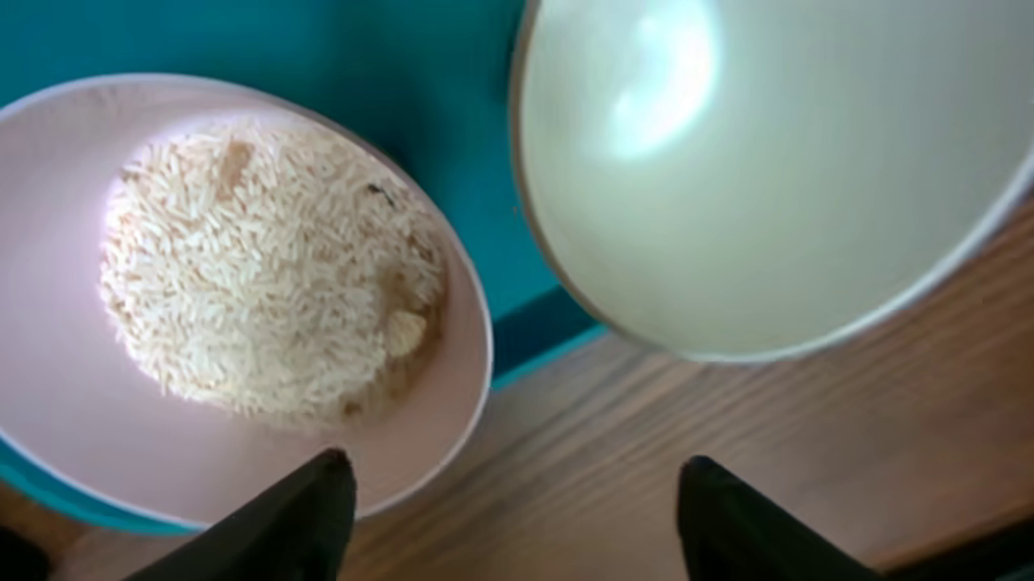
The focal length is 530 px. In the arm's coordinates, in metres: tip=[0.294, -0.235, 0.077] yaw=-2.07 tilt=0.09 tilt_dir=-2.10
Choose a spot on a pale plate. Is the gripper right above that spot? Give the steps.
Pale plate: at (440, 402)
Spot straight below the gripper: (502, 358)
Gap right in the picture ≈ -0.016 m
Gap up in the picture ≈ -0.020 m
Picture right, in the arm's axes = (cos(yaw), sin(yaw)) = (cos(-2.07), sin(-2.07)) = (-0.479, -0.878)
Picture up, in the arm's axes = (-sin(yaw), cos(yaw)) = (0.878, -0.479)
Move = gap right × picture right + gap up × picture up = -0.016 × (-0.479, -0.878) + (-0.020) × (0.878, -0.479) = (-0.010, 0.024) m
Target = tip + move = (0.294, -0.235) + (-0.010, 0.024) = (0.284, -0.211) m
Length of the move = √((-0.010)² + 0.024²) = 0.026 m
Lined up (within 0.02 m)? 0.026 ≥ 0.02, so no
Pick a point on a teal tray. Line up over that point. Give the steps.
Teal tray: at (419, 81)
Spot straight below the gripper: (502, 358)
Gap right in the picture ≈ -0.019 m
Gap up in the picture ≈ 0.060 m
Picture right, in the arm's axes = (cos(yaw), sin(yaw)) = (cos(-2.07), sin(-2.07)) = (-0.479, -0.878)
Picture up, in the arm's axes = (-sin(yaw), cos(yaw)) = (0.878, -0.479)
Move = gap right × picture right + gap up × picture up = -0.019 × (-0.479, -0.878) + 0.060 × (0.878, -0.479) = (0.062, -0.012) m
Target = tip + move = (0.294, -0.235) + (0.062, -0.012) = (0.356, -0.247) m
Length of the move = √(0.062² + (-0.012)²) = 0.063 m
Already lined up (within 0.02 m)? 0.063 ≥ 0.02, so no
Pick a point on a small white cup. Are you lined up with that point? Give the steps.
Small white cup: at (776, 178)
Spot straight below the gripper: (502, 358)
Gap right in the picture ≈ 0.056 m
Gap up in the picture ≈ 0.046 m
Picture right, in the arm's axes = (cos(yaw), sin(yaw)) = (cos(-2.07), sin(-2.07)) = (-0.479, -0.878)
Picture up, in the arm's axes = (-sin(yaw), cos(yaw)) = (0.878, -0.479)
Move = gap right × picture right + gap up × picture up = 0.056 × (-0.479, -0.878) + 0.046 × (0.878, -0.479) = (0.014, -0.071) m
Target = tip + move = (0.294, -0.235) + (0.014, -0.071) = (0.308, -0.306) m
Length of the move = √(0.014² + (-0.071)²) = 0.072 m
Lined up (within 0.02 m)? 0.072 ≥ 0.02, so no
